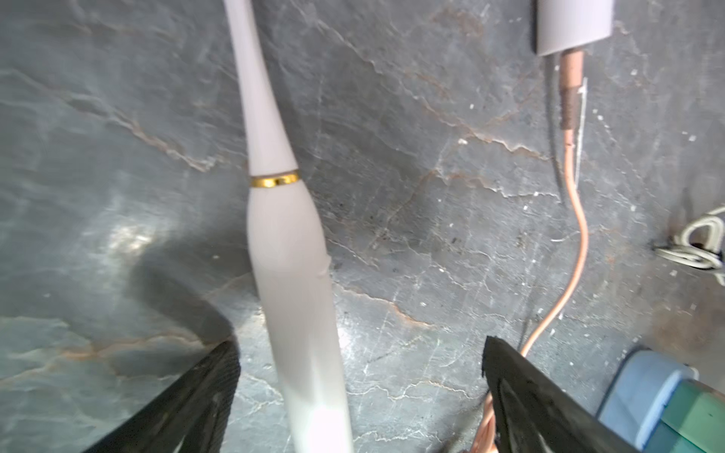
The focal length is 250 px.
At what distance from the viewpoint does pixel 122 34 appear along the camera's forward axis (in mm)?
66

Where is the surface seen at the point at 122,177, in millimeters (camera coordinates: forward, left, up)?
(72, 68, 10)

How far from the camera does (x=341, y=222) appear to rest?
10.1 centimetres

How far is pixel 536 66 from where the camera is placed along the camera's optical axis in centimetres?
12.1

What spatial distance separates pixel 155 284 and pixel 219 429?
0.051 meters

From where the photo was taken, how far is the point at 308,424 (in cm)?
10.2

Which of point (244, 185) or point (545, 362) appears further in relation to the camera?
point (545, 362)

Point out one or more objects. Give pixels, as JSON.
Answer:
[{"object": "electric toothbrush", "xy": [289, 255]}, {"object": "gold ring", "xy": [274, 180]}]

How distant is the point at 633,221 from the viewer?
0.194 meters

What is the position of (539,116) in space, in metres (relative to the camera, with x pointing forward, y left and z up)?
(0.130, -0.091, 0.048)

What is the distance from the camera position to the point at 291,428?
0.106 m

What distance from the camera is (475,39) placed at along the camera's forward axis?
0.106 meters

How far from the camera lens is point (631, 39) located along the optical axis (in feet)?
0.472

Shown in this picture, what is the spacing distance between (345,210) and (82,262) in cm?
8.0

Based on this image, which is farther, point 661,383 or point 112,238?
point 661,383

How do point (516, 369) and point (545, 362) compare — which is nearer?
point (516, 369)

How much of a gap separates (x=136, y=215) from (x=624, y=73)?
0.809 ft

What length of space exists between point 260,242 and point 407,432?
0.463 ft
